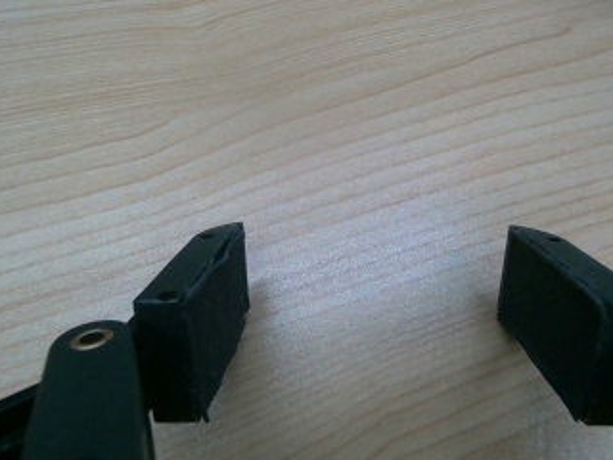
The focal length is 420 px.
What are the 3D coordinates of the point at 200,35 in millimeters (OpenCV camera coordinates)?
(-41, -75, 164)

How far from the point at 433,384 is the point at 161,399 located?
6.1 centimetres

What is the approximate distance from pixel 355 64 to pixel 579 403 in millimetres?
128

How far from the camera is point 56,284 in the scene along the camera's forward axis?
11.4 centimetres

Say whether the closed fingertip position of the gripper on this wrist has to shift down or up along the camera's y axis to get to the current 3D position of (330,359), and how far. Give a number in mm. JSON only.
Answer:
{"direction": "down", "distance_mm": 24}

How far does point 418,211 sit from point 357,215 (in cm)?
1.8

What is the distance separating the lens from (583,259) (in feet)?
0.232

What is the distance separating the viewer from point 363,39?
0.159 metres

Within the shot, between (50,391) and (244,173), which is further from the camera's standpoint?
(244,173)

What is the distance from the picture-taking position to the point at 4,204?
128 mm

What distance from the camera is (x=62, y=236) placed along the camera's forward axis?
0.122m

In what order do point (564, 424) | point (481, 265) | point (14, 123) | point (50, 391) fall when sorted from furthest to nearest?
1. point (14, 123)
2. point (481, 265)
3. point (564, 424)
4. point (50, 391)

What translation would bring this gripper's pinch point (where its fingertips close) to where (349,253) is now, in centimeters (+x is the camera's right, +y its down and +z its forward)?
(-0.6, -0.1, 0.2)

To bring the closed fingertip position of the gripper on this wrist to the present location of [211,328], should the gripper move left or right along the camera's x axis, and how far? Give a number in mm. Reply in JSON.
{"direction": "left", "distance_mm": 34}

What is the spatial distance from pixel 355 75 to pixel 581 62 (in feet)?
0.281

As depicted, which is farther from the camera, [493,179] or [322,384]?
[493,179]

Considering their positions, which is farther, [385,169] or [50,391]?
[385,169]

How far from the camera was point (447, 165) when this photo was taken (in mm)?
127

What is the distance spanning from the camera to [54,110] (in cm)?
14.7

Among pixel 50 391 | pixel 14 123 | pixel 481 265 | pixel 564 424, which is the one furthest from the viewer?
pixel 14 123

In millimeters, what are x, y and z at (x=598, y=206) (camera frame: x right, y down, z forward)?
(87, -7, 117)

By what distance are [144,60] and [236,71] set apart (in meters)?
0.035

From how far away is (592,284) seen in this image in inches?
2.50

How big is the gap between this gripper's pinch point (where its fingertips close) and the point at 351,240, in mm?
8

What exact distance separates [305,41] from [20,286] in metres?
0.124

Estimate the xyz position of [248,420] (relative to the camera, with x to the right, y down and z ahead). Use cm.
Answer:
(-1.3, 4.3, 9.5)

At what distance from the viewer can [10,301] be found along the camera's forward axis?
0.113 meters
